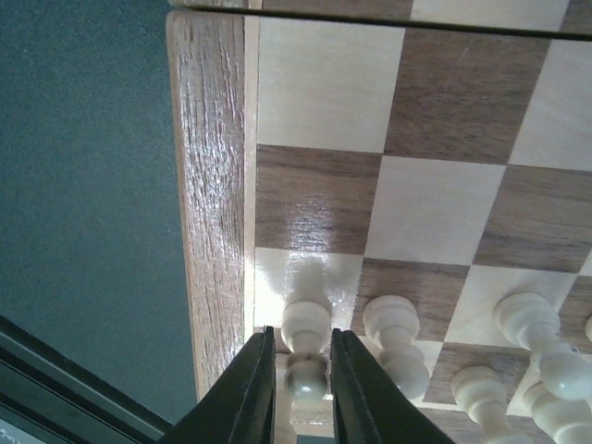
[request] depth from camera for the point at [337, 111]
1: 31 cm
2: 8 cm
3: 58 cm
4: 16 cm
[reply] 2
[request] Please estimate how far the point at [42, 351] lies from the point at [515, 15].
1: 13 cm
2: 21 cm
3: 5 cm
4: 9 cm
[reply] 2
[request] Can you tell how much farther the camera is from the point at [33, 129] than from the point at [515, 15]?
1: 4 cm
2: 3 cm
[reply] 1
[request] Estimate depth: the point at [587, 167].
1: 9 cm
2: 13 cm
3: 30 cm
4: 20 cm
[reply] 1
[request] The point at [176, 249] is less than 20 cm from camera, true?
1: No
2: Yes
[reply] 2
